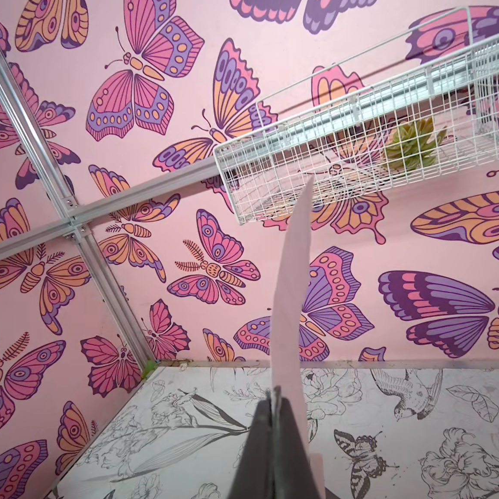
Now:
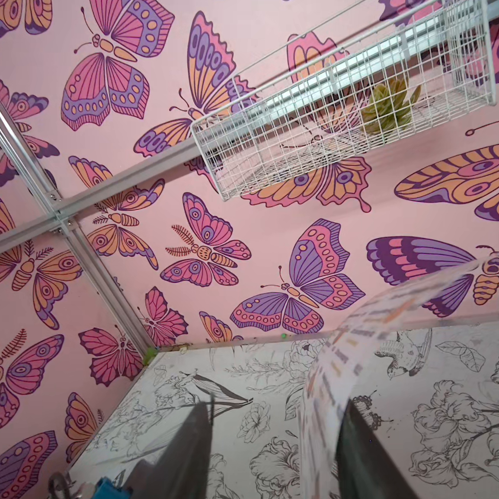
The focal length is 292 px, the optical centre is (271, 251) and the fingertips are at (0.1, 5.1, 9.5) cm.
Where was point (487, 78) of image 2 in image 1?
out of view
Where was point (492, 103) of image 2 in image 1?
out of view
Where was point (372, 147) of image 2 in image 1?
[395, 184]
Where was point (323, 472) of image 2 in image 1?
out of view
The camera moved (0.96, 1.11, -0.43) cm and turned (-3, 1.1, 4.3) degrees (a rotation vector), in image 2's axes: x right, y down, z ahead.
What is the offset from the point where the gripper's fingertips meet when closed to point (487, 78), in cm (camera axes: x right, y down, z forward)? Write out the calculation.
In image 1: out of view, so can't triangulate
Estimated depth ~ 22.0 cm
Right of the camera ~ 16.4 cm
Down from the camera ~ -12.2 cm
From the fingertips = (right, down, depth) - fingertips = (16.4, -12.2, 22.0) - (0.1, 5.1, 9.5) = (16.3, -17.3, 12.5) cm
Is that point where the fingertips would close? no
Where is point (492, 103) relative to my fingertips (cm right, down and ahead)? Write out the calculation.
In image 1: out of view, so can't triangulate
Estimated depth ~ 22.6 cm
Right of the camera ~ 17.2 cm
Down from the camera ~ -10.7 cm
From the fingertips = (right, down, depth) - fingertips = (17.2, -10.7, 22.6) - (0.1, 5.1, 9.5) = (17.1, -15.8, 13.1) cm
Is that point where the fingertips would close? no
